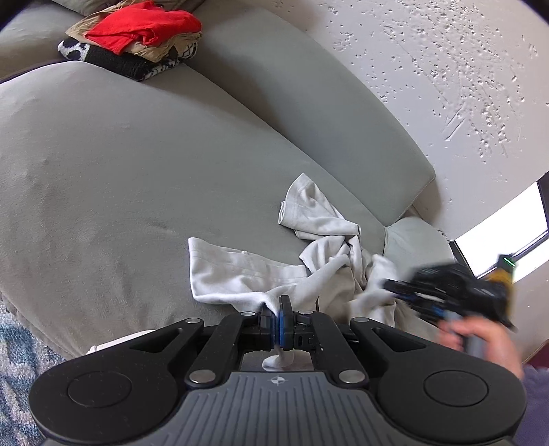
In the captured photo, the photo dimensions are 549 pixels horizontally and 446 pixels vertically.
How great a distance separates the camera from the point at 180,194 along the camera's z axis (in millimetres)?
331

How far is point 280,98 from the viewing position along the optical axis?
57.1cm

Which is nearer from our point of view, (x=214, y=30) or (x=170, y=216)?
(x=170, y=216)

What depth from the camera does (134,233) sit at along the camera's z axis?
24.0 centimetres

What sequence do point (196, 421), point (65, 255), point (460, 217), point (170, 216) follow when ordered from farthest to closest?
point (460, 217) > point (170, 216) > point (65, 255) > point (196, 421)

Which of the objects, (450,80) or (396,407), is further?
(450,80)

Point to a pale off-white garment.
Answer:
(261, 271)

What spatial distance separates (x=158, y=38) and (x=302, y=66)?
1.137ft

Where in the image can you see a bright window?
(504,237)

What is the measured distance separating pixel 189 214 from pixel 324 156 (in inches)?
17.12

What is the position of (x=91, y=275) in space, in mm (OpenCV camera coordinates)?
(-176, 38, 186)

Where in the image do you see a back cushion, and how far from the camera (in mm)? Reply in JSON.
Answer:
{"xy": [309, 113], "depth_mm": 583}

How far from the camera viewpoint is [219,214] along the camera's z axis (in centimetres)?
36.0

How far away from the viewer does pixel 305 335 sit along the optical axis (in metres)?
0.098

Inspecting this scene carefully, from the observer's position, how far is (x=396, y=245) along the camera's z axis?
0.659 meters

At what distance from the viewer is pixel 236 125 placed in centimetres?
52.3

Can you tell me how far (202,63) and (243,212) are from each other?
45.4 centimetres

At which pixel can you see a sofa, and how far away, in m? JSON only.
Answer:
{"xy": [120, 178], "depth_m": 0.277}

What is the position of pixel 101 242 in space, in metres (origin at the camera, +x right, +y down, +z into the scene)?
(-0.179, 0.008, 0.208)

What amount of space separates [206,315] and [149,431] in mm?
221

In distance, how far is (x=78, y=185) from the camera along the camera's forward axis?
0.229m
